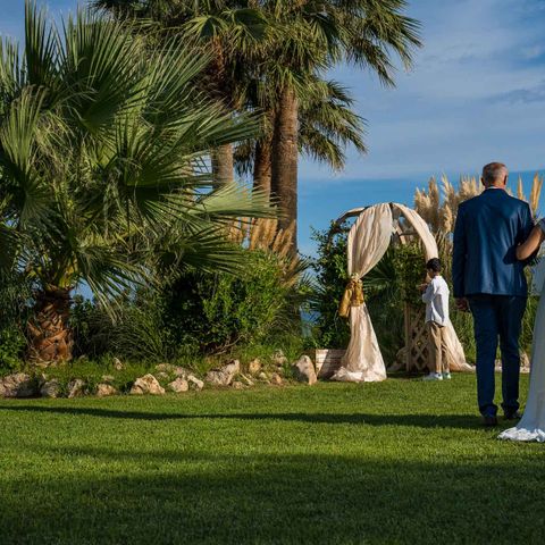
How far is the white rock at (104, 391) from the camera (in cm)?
1148.4
